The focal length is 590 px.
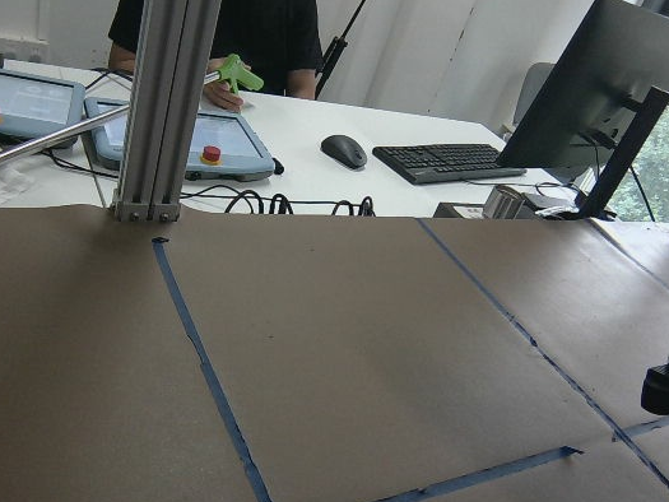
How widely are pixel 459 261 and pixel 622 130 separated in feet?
2.20

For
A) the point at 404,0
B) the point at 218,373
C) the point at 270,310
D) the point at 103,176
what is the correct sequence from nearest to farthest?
the point at 218,373 → the point at 270,310 → the point at 103,176 → the point at 404,0

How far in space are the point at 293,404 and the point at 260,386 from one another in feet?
0.11

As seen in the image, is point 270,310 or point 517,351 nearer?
point 270,310

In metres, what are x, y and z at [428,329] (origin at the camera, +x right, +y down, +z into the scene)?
(0.103, 0.086, 0.653)

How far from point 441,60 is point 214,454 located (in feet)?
7.17

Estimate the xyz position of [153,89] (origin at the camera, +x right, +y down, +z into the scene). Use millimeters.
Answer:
(-171, -152, 558)

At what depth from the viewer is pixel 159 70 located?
1.804ft

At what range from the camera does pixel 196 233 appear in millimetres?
658

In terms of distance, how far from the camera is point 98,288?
536 millimetres

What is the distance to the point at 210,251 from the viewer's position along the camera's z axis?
2.099ft

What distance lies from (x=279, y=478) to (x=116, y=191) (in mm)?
351

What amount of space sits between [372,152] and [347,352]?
808 millimetres

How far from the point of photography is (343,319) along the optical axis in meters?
0.62

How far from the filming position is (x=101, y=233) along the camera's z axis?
60.2cm

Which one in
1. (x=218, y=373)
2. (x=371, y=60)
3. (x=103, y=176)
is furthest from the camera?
(x=371, y=60)

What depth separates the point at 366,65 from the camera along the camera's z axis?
8.543ft

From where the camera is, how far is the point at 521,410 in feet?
1.93

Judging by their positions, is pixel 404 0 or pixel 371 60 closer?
pixel 404 0

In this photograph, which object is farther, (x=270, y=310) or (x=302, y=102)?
(x=302, y=102)

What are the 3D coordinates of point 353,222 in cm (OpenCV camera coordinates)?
(2.6, -3.9, 80.3)

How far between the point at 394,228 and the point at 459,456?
0.38 meters

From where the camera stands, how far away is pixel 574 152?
1198mm
